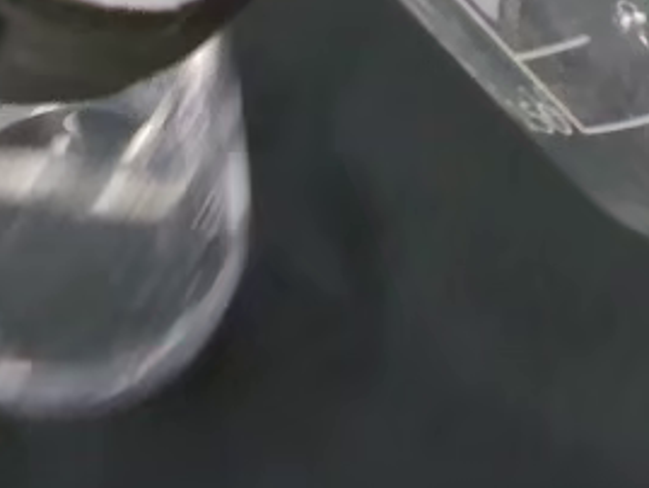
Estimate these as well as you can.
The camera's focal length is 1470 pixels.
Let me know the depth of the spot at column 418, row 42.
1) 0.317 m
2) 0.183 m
1
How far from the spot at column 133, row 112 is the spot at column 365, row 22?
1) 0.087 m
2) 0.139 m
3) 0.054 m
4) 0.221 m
3
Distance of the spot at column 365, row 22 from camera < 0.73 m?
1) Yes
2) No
1
